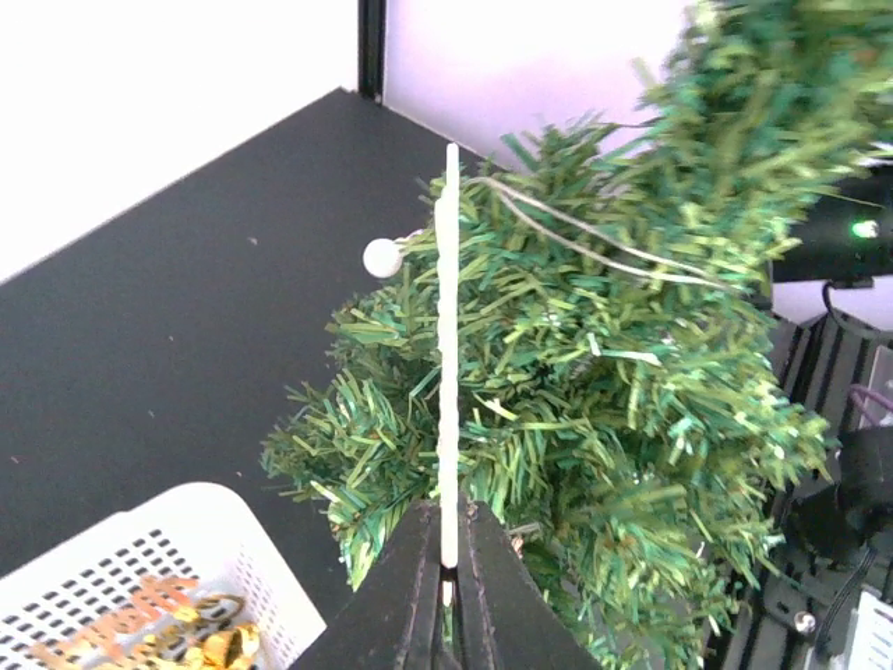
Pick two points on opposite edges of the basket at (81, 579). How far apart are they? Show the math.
Actual size ≈ 16.1 cm
Opposite edges: (9, 576), (293, 576)
Apparent size = 293 - 9 = 284 px
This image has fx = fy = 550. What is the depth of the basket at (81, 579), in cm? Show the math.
Distance = focal length · actual size / apparent size = 550 · 16.1 / 284 = 31.2 cm
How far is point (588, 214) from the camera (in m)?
0.153
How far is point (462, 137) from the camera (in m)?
0.842
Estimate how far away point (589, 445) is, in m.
0.175
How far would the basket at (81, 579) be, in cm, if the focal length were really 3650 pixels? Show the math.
Distance = focal length · actual size / apparent size = 3650 · 16.1 / 284 = 206.9 cm
